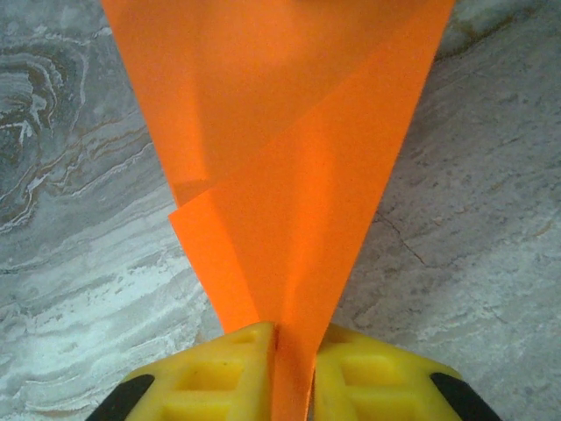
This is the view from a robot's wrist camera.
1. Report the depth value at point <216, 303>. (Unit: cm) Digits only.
11.4
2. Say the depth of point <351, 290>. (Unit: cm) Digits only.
10.5
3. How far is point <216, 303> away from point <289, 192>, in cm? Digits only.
4.4
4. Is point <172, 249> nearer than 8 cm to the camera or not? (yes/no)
no
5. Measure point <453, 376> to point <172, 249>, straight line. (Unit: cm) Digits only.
9.2
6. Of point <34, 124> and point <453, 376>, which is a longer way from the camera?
point <34, 124>
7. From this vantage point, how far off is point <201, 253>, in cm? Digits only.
11.6
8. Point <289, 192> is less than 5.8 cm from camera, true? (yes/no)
no
